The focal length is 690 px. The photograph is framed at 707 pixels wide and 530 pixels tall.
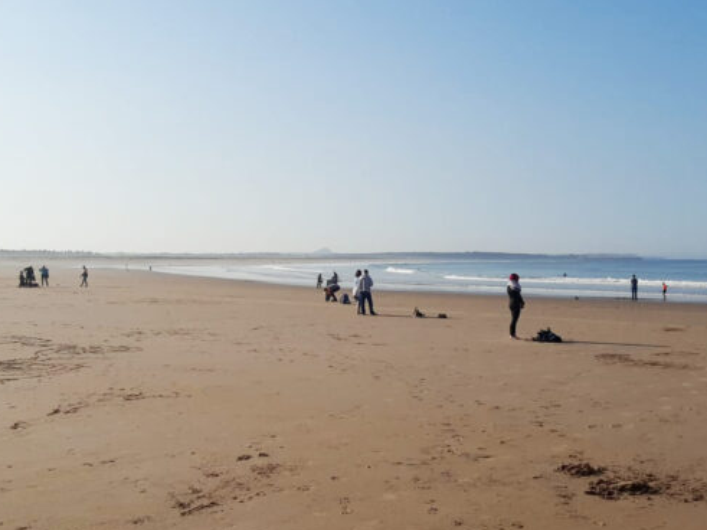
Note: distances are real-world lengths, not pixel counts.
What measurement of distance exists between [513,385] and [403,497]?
574cm

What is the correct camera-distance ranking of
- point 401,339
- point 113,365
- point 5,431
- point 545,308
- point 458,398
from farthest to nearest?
point 545,308 > point 401,339 > point 113,365 > point 458,398 > point 5,431

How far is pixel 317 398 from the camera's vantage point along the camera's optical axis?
9.93 m

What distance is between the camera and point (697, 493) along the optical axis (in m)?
6.17

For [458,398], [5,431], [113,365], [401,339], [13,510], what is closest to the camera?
[13,510]

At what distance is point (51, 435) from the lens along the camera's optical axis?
7.57 meters

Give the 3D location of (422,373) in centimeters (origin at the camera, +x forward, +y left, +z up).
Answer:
(1217, -120, -191)

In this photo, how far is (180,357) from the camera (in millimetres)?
13347

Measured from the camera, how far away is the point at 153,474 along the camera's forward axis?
6.32 meters

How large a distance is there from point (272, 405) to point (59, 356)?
6016mm

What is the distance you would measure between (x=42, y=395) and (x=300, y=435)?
4.25 m

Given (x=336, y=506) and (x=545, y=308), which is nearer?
(x=336, y=506)

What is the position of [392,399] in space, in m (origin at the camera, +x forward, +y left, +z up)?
(9.98, -0.55, -1.94)

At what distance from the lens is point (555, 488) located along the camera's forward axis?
6201 millimetres

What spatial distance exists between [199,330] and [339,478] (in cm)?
1253

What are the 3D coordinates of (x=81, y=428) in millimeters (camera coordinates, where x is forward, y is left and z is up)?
(7918, 3188, -1918)

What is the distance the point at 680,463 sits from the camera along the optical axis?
7.09 metres

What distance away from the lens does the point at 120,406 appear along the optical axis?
29.8 ft

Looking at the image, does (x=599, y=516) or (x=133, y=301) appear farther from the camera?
(x=133, y=301)

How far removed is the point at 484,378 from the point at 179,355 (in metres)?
6.02

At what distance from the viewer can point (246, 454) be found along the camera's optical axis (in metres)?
7.07

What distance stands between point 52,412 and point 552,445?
6087mm

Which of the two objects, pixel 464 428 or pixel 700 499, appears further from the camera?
pixel 464 428
